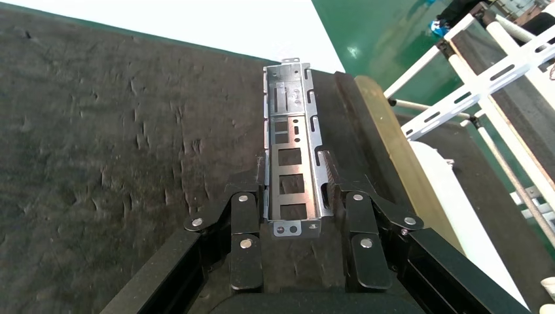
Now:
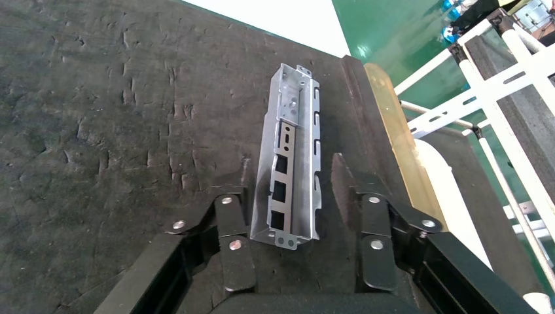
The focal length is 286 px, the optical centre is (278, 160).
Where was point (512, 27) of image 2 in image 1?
[495, 19]
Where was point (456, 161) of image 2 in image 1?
[457, 153]
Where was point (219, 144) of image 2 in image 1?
[228, 174]
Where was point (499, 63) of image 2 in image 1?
[488, 55]
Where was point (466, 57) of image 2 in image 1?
[454, 52]
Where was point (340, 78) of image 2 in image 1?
[334, 94]
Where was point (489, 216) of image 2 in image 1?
[497, 203]
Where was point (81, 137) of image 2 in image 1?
[105, 184]
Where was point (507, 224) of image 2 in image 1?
[516, 210]
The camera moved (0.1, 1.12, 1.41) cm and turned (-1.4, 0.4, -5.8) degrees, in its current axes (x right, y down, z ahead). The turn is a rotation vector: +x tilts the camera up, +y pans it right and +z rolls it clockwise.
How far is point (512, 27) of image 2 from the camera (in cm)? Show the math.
In image 1: (495, 19)
Lens distortion: small
With the camera's turn undone = (495, 19) rotated by (1.4, -0.4, 5.8) degrees = (508, 34)
Disparity in y = 34 − 27 = 7 px, too small to triangulate
Estimated depth ≈ 75.4 cm
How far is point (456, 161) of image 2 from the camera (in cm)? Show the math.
In image 1: (457, 153)
Lens distortion: small
With the camera's turn undone = (457, 153) rotated by (1.4, -0.4, 5.8) degrees = (454, 164)
Disparity in y = 164 − 161 = 3 px, too small to triangulate
Estimated depth ≈ 128.0 cm
